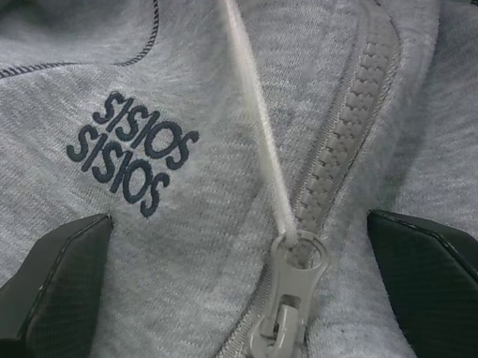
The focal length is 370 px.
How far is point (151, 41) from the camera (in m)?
0.128
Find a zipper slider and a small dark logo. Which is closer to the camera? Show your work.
Zipper slider: pixel (275, 337), depth ≈ 7.4 cm
Small dark logo: pixel (162, 139), depth ≈ 10.3 cm
Compare the depths: 7.4 < 10.3
Answer: zipper slider
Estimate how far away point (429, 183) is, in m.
0.101
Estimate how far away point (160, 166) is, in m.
0.100
